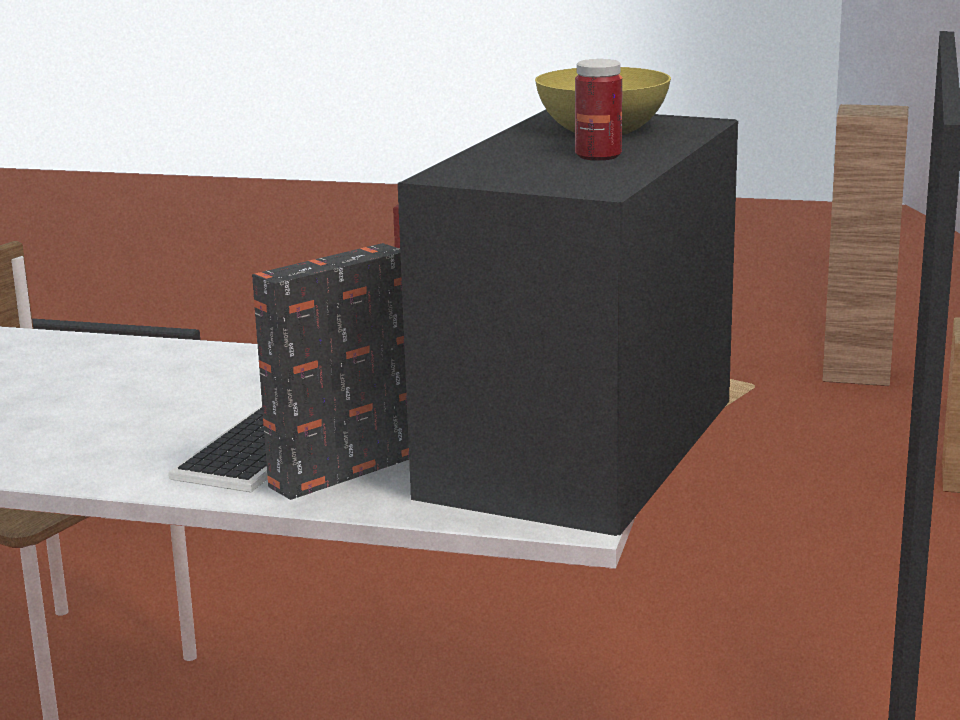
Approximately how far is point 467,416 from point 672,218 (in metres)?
0.365

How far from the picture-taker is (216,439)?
2290 millimetres

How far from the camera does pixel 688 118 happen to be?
7.531ft

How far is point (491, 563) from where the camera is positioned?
3720 millimetres

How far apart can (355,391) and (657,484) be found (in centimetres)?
42.4

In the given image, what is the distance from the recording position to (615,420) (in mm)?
1956

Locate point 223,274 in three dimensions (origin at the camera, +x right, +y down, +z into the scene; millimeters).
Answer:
(-952, -317, 5934)

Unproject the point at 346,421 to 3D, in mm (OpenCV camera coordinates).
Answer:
(-180, 83, 2158)

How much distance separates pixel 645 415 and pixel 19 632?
1941 mm

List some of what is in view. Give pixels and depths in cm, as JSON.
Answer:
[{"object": "jar", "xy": [598, 109], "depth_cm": 203.3}]

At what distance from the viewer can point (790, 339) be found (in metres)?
5.116

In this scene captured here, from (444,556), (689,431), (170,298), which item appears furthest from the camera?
(170,298)

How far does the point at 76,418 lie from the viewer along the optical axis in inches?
95.44

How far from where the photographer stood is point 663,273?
2.041 meters

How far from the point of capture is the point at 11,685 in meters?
3.267

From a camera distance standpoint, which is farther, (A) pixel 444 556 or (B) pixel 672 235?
(A) pixel 444 556

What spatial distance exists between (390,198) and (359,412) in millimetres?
4835

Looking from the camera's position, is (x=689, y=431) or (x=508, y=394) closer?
(x=508, y=394)
